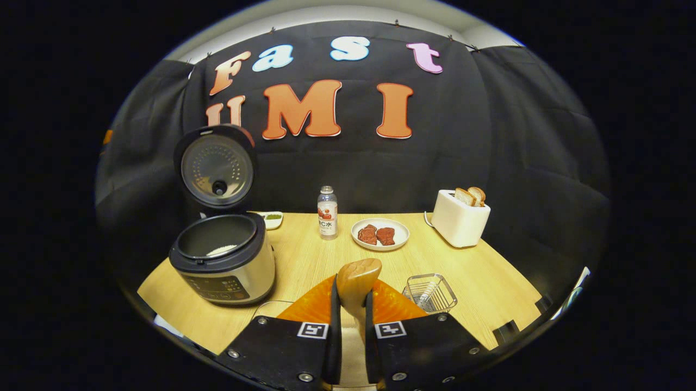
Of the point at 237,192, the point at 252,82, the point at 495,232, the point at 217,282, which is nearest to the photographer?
the point at 217,282

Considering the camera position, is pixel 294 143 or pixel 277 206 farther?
pixel 277 206

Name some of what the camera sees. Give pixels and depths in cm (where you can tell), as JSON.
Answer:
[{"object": "rice cooker", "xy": [223, 261], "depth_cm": 21.6}, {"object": "wire basket", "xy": [429, 293]}]

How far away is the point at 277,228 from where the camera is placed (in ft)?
2.20

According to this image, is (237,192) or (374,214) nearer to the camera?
(237,192)

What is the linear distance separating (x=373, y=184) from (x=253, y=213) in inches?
21.92

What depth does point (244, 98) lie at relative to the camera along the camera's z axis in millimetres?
614

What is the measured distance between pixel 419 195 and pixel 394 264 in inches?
19.56

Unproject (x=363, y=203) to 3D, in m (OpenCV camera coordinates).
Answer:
(0.069, 0.022, 0.846)

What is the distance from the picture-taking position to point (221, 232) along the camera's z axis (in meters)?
0.38

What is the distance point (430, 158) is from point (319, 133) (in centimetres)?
53.5

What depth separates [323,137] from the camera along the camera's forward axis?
0.72 meters

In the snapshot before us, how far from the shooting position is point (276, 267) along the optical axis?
1.394ft

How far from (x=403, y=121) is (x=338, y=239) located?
2.111 ft

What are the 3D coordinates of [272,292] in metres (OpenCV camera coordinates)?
(-0.180, 0.248, 0.325)

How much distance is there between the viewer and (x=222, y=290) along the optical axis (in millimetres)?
208

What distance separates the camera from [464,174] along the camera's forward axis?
0.78 metres

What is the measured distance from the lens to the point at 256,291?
0.848ft
